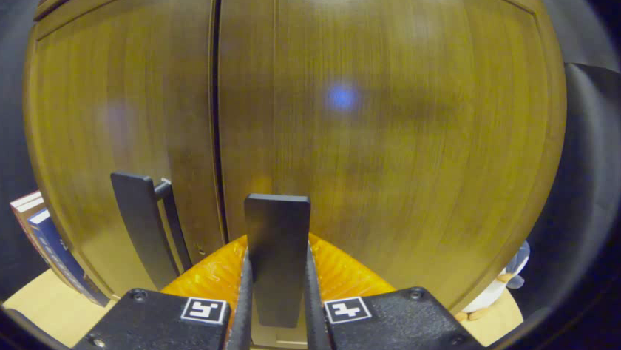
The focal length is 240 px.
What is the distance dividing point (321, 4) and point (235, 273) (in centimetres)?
16.0

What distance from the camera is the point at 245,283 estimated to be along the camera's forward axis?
93 mm

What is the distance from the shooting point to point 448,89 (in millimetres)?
113

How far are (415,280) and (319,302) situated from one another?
0.485 feet

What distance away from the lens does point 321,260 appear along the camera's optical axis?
0.114 meters

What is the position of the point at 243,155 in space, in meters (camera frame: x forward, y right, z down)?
(0.129, -0.038, -0.012)

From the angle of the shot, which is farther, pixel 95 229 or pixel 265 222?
pixel 95 229

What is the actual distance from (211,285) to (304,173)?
0.083m

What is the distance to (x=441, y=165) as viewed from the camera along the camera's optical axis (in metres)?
0.132

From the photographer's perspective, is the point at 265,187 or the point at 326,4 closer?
the point at 326,4

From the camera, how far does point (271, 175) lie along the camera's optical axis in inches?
5.29

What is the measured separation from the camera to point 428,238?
0.515ft

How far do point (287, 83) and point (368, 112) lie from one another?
0.046 m

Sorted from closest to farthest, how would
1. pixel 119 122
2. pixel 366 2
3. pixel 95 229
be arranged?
pixel 366 2, pixel 119 122, pixel 95 229

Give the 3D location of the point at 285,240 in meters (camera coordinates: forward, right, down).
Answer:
(0.115, -0.011, 0.038)

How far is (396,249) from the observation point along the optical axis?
16.1 centimetres

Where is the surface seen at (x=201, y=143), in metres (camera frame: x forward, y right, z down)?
(0.124, -0.062, -0.019)

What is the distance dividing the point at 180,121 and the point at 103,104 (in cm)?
7.6

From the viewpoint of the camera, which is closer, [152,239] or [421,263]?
[152,239]

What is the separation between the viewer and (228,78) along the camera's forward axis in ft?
0.359

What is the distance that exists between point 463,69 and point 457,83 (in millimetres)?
12

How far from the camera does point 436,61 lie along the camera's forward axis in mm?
106

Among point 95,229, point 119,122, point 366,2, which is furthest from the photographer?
point 95,229
